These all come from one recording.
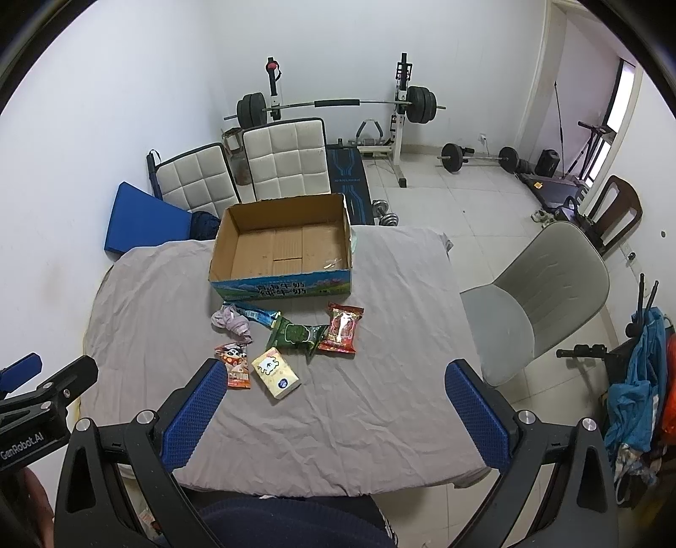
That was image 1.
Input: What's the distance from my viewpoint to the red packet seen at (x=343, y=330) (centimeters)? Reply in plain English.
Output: Relative to the camera, the red packet seen at (x=343, y=330) sits at a depth of 56.8 cm.
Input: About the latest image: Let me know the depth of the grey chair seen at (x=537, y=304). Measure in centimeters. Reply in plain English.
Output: The grey chair seen at (x=537, y=304) sits 82.1 cm from the camera.
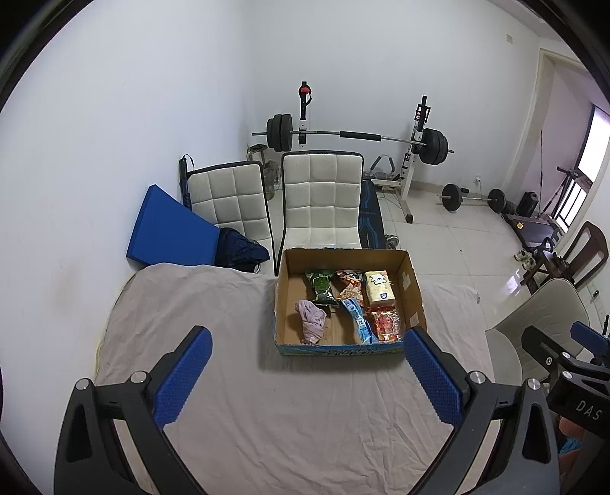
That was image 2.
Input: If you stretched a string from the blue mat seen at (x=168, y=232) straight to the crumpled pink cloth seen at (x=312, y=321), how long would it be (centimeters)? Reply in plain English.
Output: Going straight from the blue mat seen at (x=168, y=232) to the crumpled pink cloth seen at (x=312, y=321) covers 64.2 cm.
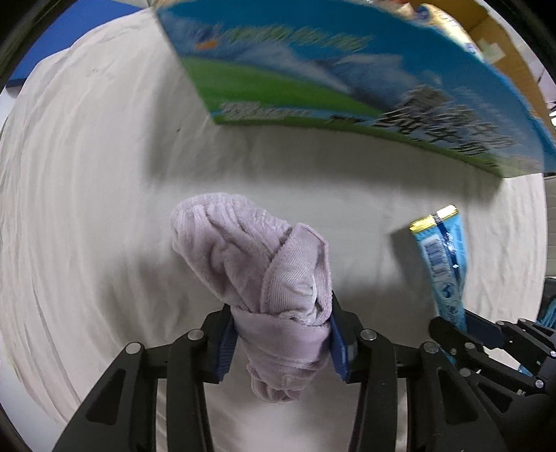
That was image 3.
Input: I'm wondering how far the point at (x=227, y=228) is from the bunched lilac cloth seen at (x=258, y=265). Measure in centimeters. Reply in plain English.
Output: The distance from the bunched lilac cloth seen at (x=258, y=265) to the point at (x=227, y=228) is 2.1 cm.
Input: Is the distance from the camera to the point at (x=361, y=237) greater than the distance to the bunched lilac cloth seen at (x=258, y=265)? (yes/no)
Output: Yes
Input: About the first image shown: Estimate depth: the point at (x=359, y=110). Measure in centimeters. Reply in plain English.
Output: From the lens, the point at (x=359, y=110) is about 190.4 cm away.
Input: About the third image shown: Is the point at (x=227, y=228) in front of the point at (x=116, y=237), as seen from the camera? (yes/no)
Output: Yes
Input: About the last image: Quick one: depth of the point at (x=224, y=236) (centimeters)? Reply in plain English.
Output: The point at (x=224, y=236) appears at a camera distance of 9.2 cm.
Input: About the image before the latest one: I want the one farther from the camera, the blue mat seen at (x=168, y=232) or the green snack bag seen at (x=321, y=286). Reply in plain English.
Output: From the camera's viewpoint, the farther of the blue mat seen at (x=168, y=232) and the green snack bag seen at (x=321, y=286) is the blue mat.
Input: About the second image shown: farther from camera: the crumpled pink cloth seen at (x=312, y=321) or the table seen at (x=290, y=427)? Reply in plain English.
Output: Of the crumpled pink cloth seen at (x=312, y=321) and the table seen at (x=290, y=427), the one with the larger depth is the crumpled pink cloth.
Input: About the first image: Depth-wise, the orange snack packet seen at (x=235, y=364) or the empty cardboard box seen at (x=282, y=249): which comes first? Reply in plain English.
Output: Of the orange snack packet seen at (x=235, y=364) and the empty cardboard box seen at (x=282, y=249), the lower depth value goes to the orange snack packet.
